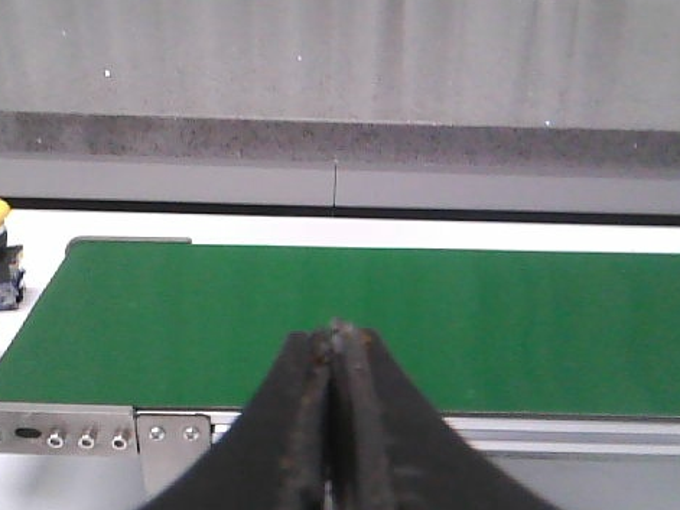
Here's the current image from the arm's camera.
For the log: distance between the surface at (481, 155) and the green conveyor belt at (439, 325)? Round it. 26 centimetres.
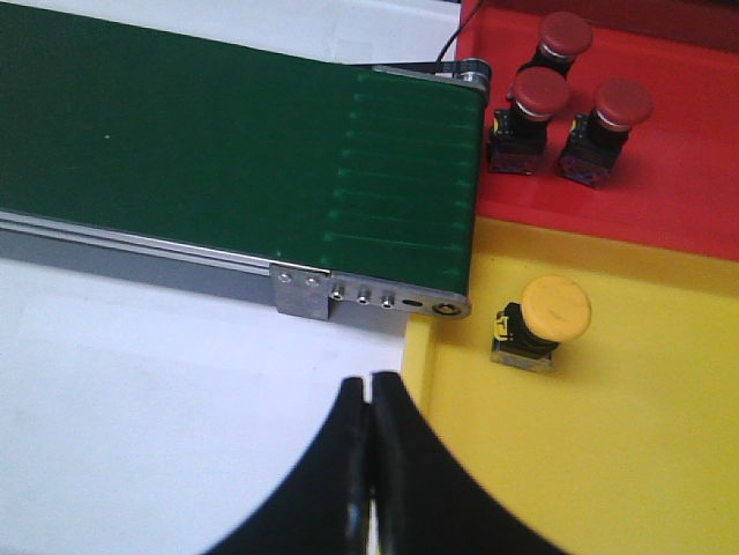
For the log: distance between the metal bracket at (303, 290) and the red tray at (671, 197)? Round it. 29 centimetres.
